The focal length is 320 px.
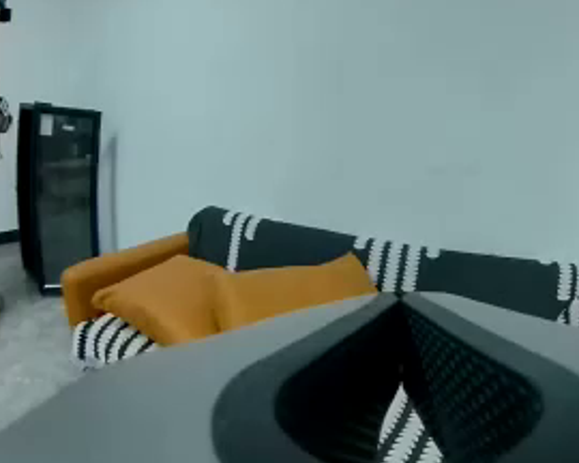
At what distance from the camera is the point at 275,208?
4.680 ft

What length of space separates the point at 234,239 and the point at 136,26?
1371mm

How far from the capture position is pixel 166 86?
162.9 cm

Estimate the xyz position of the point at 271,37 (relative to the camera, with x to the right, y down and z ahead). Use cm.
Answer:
(-12.4, -81.1, 126.7)

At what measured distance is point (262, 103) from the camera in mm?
1353

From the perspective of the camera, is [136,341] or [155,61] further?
[155,61]

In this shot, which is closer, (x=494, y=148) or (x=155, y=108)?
(x=494, y=148)

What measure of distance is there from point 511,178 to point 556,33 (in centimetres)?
56.3

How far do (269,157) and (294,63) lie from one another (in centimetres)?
41.0

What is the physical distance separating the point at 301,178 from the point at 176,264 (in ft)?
1.84

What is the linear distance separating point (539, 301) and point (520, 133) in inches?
23.53

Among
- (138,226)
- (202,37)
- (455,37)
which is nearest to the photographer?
(455,37)

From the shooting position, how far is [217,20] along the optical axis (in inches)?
54.87

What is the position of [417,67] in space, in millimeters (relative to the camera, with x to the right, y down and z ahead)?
(431, -581, 989)

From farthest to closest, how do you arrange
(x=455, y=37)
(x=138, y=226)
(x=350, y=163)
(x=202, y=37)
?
(x=138, y=226) → (x=202, y=37) → (x=350, y=163) → (x=455, y=37)

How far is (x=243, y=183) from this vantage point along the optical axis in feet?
4.87

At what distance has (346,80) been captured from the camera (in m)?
1.14

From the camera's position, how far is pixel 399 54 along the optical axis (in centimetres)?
100.8

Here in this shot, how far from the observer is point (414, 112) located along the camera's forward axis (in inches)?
40.74

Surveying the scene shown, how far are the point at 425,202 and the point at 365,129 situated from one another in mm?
356

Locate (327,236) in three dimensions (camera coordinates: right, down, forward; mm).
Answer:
(141, 23, 1284)

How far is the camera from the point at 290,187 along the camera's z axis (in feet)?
4.49
